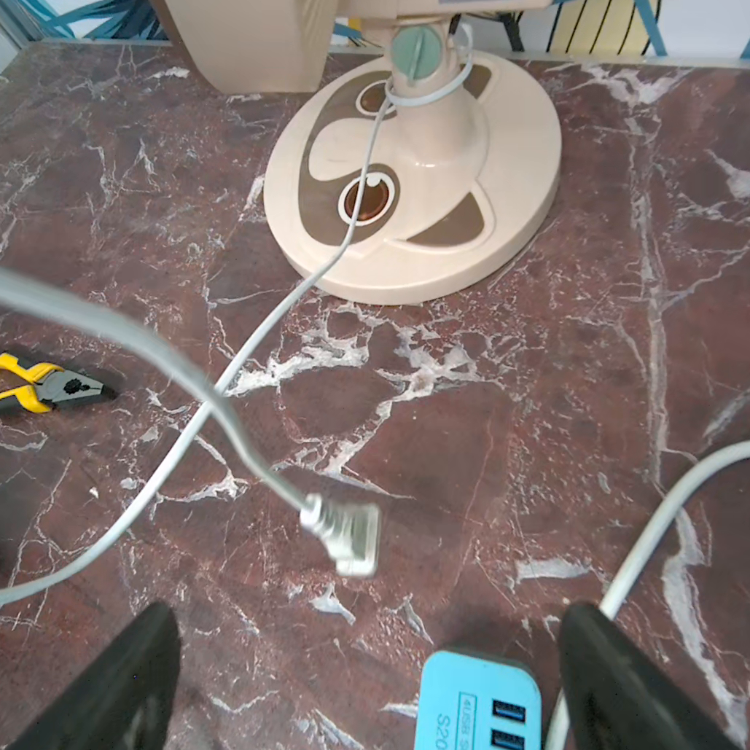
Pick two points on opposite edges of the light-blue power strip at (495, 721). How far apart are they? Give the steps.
Real size ≈ 4.9 cm
Edge pixels: (417, 721), (541, 721)
Size in the image = 541 − 417 = 124 px
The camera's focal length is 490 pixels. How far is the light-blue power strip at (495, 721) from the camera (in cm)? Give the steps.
Depth = focal length × real size ÷ size in the image = 490 × 4.9 ÷ 124 = 19.4 cm
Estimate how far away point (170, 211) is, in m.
0.428
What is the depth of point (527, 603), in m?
0.238
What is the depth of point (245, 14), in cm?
16.5
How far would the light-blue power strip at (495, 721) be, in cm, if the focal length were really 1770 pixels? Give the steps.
Depth = focal length × real size ÷ size in the image = 1770 × 4.9 ÷ 124 = 69.9 cm
